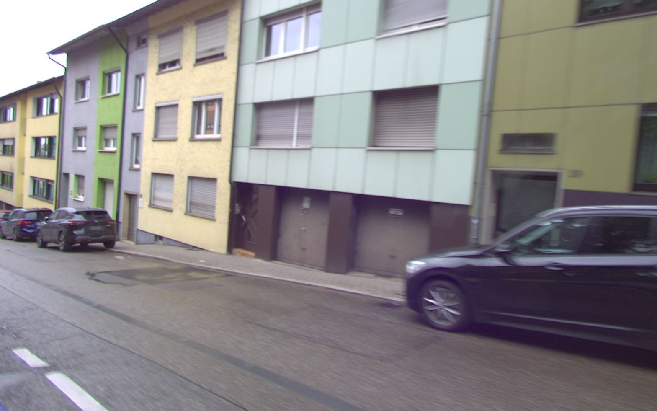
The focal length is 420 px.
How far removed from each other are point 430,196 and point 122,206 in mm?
15826

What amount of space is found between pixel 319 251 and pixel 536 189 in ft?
18.7

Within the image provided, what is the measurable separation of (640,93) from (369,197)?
5698 millimetres

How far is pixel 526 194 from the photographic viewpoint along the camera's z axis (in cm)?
805

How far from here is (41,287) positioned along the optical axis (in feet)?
26.6

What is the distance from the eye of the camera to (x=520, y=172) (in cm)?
810

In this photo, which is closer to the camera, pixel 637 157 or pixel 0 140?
pixel 637 157

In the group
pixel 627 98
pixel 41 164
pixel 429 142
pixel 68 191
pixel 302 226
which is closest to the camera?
pixel 627 98

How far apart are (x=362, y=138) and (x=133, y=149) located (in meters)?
13.3

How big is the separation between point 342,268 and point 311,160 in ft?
9.60

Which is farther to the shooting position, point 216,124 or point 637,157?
point 216,124

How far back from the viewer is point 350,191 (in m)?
10.4

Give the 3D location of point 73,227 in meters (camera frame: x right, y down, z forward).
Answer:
(-9.23, 0.77, 15.05)

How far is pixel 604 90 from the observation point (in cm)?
692

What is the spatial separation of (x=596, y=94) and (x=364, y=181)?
4931 millimetres

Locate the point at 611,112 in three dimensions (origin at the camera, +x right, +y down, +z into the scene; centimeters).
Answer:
(462, -148, 681)

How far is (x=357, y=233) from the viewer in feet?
35.0

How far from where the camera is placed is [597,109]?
22.8 ft

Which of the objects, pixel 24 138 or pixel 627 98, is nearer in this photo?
pixel 627 98

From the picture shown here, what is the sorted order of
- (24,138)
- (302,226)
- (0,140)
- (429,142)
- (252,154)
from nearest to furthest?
(429,142)
(302,226)
(252,154)
(24,138)
(0,140)

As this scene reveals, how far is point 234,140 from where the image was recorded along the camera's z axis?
13567mm

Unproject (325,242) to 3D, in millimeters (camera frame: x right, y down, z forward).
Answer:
(-67, 970, 11313)

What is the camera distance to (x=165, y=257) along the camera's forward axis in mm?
13278
